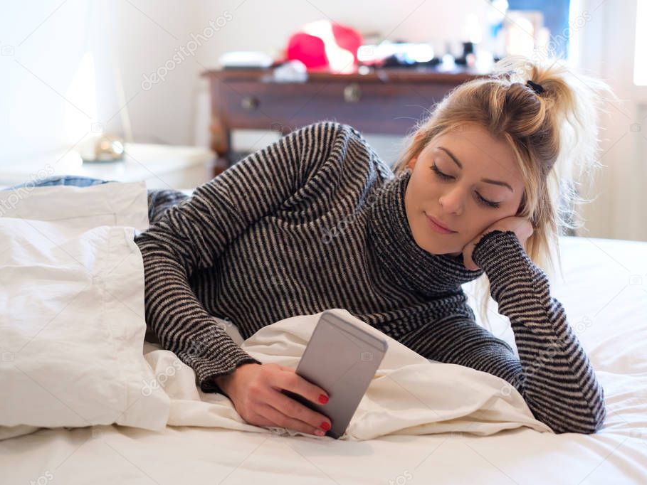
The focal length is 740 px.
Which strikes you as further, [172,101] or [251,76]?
[172,101]

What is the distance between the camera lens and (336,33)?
2.71 metres

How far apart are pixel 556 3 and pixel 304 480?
7.35ft

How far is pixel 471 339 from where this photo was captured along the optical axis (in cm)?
101

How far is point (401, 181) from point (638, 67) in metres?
1.65

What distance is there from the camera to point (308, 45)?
2.63 metres

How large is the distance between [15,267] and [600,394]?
0.69m

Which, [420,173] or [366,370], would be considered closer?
[366,370]

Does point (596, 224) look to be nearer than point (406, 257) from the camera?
No

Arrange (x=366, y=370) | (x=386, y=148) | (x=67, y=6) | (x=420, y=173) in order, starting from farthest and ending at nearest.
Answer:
(x=386, y=148), (x=67, y=6), (x=420, y=173), (x=366, y=370)

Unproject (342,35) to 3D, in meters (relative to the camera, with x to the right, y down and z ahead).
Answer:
(0.07, -0.76, 2.71)

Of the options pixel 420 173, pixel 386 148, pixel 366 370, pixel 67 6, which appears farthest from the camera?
pixel 386 148

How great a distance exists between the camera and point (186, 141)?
3119mm

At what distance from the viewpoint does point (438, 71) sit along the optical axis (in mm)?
2302

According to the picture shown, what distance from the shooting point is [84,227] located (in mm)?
1132

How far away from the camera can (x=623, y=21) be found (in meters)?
2.36

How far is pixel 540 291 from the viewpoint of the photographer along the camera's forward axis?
90cm

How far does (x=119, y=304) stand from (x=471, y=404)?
413 millimetres

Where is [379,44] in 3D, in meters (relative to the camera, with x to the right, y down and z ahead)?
(0.20, -0.73, 2.74)

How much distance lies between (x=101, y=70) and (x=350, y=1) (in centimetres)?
96

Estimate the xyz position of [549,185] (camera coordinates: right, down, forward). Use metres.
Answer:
(0.33, -0.08, 1.07)

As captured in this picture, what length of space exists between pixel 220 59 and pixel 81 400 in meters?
2.53

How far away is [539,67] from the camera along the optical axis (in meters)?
1.07
